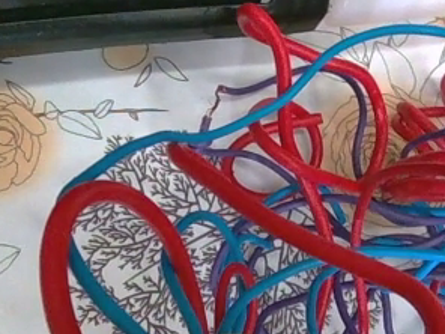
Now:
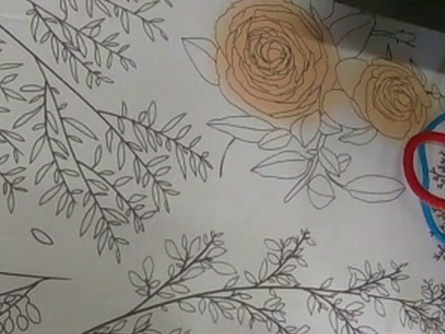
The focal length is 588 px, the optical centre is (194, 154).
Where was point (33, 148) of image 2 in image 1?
out of view
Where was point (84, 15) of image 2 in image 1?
out of view
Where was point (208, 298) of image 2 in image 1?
out of view
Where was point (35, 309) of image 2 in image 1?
out of view
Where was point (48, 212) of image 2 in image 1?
out of view
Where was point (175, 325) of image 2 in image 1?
out of view
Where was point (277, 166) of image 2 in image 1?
out of view
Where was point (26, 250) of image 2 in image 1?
out of view
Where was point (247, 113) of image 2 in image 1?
out of view
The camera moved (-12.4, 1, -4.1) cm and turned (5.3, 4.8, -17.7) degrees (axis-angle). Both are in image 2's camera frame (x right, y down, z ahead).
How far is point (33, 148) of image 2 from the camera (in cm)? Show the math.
Same point in image 1: out of view, so can't triangulate
Depth ≈ 14.3 cm
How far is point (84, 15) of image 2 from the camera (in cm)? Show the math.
Same point in image 1: out of view, so can't triangulate
Depth ≈ 15.6 cm
